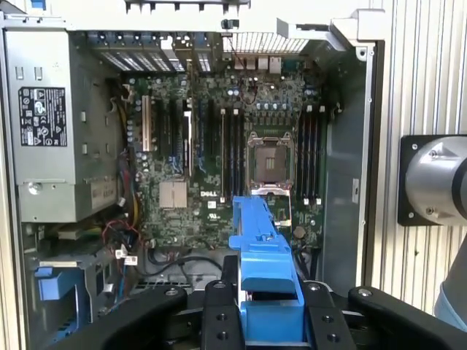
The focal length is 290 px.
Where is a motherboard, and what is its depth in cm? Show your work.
Location: (213, 138)
Opposite edges: (133, 158), (323, 153)
Apparent span = sqrt((323 - 133)**2 + (158 - 153)**2) = 190 px
Real span ~ 31.1 cm
Depth = focal length * real span / apparent span = 290 * 31.1 / 190 = 47.5 cm
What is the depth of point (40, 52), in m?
0.31
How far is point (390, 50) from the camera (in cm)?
48.2
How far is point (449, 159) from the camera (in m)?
0.44
